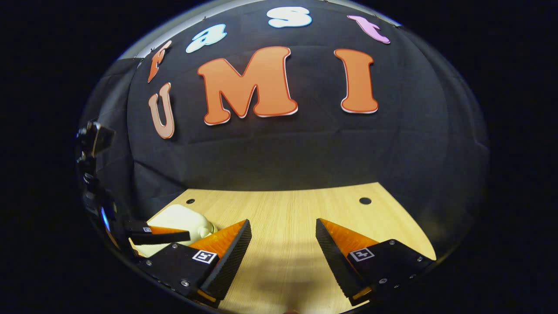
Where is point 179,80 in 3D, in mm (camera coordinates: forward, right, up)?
(439, -435, 406)

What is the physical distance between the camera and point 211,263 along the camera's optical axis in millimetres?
55

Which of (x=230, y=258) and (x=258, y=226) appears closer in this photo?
(x=230, y=258)

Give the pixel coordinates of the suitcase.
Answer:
(176,220)

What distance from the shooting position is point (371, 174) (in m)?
0.573

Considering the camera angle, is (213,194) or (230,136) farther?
(213,194)

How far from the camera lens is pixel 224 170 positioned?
613mm

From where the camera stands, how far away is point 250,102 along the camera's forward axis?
473 millimetres

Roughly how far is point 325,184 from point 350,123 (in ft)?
1.045

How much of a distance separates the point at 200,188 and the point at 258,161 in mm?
384

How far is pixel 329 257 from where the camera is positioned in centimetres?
8.6

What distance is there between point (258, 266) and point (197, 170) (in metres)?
0.549

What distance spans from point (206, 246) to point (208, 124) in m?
0.545

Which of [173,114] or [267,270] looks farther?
[173,114]

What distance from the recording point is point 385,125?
0.470m

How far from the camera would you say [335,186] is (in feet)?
2.018

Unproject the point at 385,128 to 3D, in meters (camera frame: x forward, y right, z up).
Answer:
(0.476, 0.442, 0.148)

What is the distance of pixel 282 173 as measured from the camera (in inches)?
23.65
